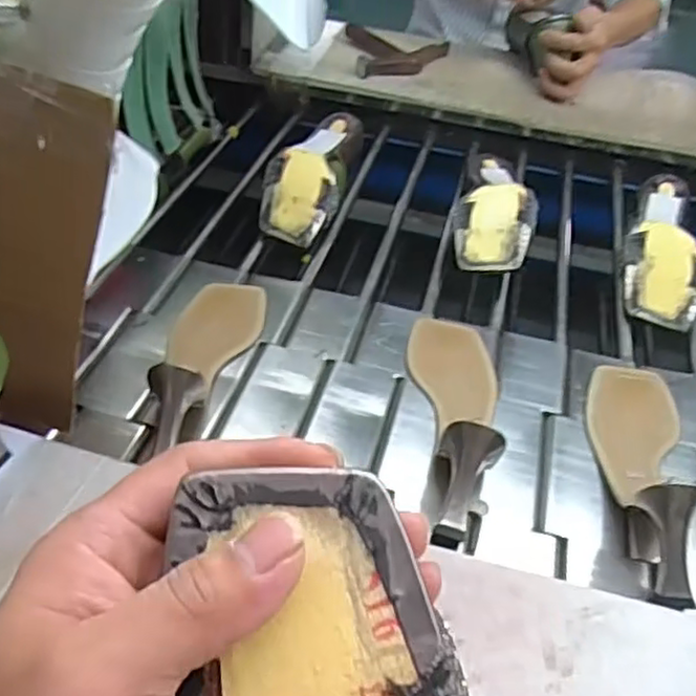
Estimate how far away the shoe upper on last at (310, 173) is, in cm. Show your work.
Edge pixels: (340, 112), (289, 244)
Real size ≈ 16.3 cm
Apparent size = √((340 − 289)² + (244 − 112)²) = 142 px
Focal length ≈ 720 px
Distance = focal length × real size / apparent size = 720 × 16.3 / 142 = 82.6 cm
